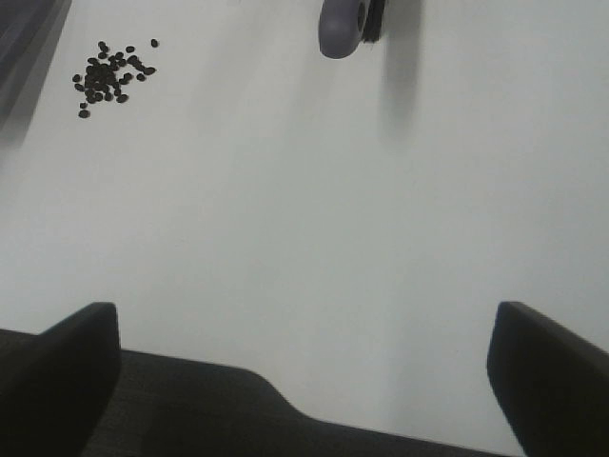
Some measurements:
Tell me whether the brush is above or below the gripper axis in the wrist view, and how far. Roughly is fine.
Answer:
The vertical component of the brush's offset from the gripper axis, in the wrist image, is 8 centimeters up.
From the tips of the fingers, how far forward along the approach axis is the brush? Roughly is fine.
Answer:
The approach-axis offset between the TCP and the brush is 22 centimeters.
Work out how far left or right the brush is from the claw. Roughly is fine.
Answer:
The off-center distance of the brush from the gripper centerline is 3 centimeters to the right.
